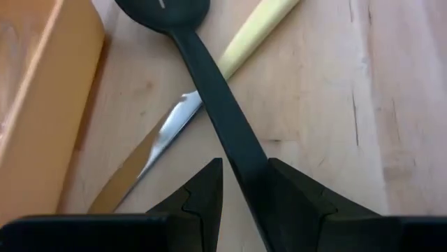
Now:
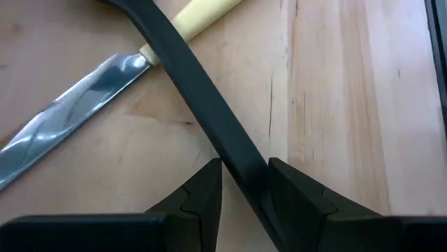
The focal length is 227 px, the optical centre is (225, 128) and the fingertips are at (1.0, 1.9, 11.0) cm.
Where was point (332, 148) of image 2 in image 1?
[439, 154]
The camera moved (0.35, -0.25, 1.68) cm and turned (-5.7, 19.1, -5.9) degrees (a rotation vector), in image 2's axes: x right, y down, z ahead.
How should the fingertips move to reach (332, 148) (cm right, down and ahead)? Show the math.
Same point in image 1: (439, 154)
Lens distortion: small
Corrected for the turn = (439, 154) rotated by (5.7, -19.1, 5.9) degrees = (324, 142)
Parallax in x = 324 - 332 = -8 px, too small to triangulate
Estimated depth ≈ 13.7 cm
Right of the camera = (x - centre x) * depth / focal length = (332 - 225) * 13.7 / 227 = 6.5 cm
Down from the camera = (y - centre y) * depth / focal length = (148 - 128) * 13.7 / 227 = 1.2 cm
From the fingertips = (right, down, depth) - fingertips = (6.5, 1.2, 13.7) - (1.0, 1.9, 11.0) = (5.5, -0.7, 2.7) cm
Between the fingers? no
